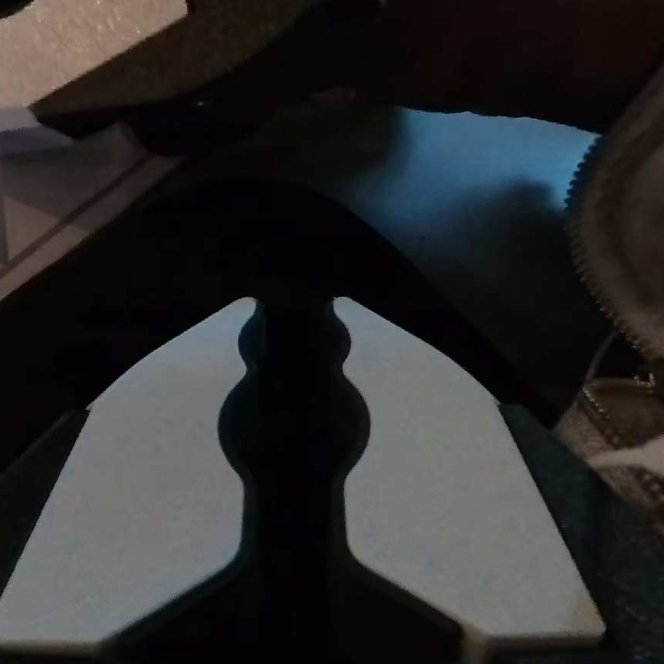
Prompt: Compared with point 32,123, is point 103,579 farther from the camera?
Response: no

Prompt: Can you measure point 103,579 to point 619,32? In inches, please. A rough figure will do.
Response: approximately 6 inches

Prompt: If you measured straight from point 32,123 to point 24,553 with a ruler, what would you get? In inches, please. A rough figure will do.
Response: approximately 4 inches

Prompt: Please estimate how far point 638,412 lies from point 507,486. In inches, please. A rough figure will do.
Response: approximately 4 inches

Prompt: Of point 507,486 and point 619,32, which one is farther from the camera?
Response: point 619,32

